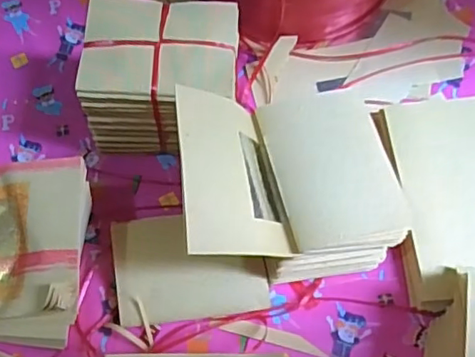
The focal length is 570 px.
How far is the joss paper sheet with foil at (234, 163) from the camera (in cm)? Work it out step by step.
Endpoints: (230, 99), (242, 255)
Physical size ~ 14.9 cm
Size in pixels = sqrt((242 - 230)**2 + (255 - 99)**2) = 156 px
Depth = focal length * physical size / size in pixels = 570 * 14.9 / 156 = 54.4 cm
